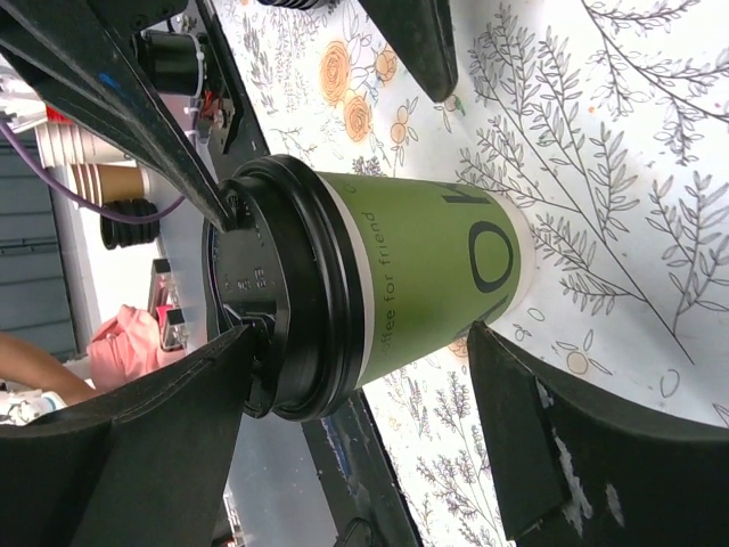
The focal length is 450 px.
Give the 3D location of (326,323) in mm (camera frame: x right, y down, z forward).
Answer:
(-11, 12, 123)

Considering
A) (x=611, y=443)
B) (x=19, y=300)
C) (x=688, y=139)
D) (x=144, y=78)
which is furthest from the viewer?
(x=19, y=300)

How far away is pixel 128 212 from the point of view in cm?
82.8

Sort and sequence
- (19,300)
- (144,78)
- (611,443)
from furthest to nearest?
(19,300) > (144,78) > (611,443)

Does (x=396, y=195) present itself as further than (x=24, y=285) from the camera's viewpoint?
No

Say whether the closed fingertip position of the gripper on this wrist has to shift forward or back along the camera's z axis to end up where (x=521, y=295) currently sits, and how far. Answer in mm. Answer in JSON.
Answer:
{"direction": "forward", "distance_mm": 43}

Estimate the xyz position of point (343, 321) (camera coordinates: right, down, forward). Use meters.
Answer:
(-0.006, 0.012, 0.123)

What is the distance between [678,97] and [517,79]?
0.063 meters

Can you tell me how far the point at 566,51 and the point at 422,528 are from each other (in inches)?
10.90

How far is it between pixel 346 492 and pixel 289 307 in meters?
0.301

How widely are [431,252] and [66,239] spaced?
257.2cm

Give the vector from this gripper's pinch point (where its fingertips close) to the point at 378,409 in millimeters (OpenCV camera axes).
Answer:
(11, 71, 158)

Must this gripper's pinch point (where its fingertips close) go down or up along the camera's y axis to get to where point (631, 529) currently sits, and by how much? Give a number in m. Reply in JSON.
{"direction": "down", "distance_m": 0.017}

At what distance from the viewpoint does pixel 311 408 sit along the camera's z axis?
135mm

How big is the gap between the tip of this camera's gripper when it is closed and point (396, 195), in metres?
0.049

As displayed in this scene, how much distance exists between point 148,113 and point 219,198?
29 mm

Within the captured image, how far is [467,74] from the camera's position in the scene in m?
0.205

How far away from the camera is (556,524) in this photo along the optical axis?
0.274 ft

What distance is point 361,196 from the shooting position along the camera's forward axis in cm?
14.1

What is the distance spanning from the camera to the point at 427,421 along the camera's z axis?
0.267 metres

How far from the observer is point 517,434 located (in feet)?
0.342

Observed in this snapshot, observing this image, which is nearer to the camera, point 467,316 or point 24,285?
point 467,316

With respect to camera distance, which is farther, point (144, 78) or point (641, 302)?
point (641, 302)

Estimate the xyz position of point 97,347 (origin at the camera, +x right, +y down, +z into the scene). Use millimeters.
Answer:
(-613, 157, 1017)

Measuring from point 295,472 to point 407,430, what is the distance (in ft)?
0.734

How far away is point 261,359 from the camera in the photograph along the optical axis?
14.0 cm

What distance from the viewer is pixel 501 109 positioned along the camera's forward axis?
7.59 inches
